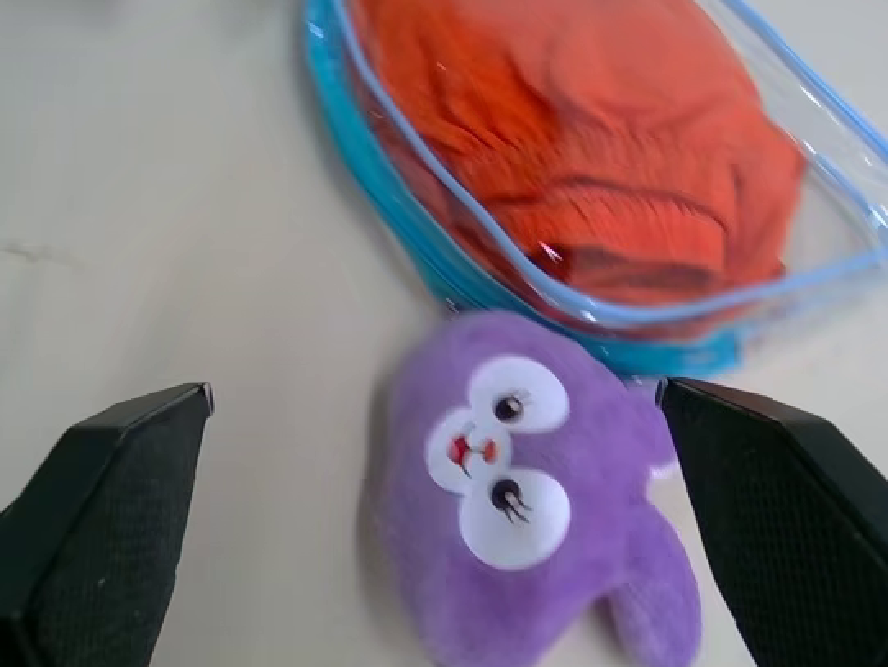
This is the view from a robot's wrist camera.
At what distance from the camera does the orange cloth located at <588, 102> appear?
about 24.0 cm
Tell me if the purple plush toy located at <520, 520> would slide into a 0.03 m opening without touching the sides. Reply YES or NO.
NO
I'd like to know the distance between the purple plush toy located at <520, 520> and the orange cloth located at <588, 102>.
about 16.5 cm
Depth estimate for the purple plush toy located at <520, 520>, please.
about 15.0 cm
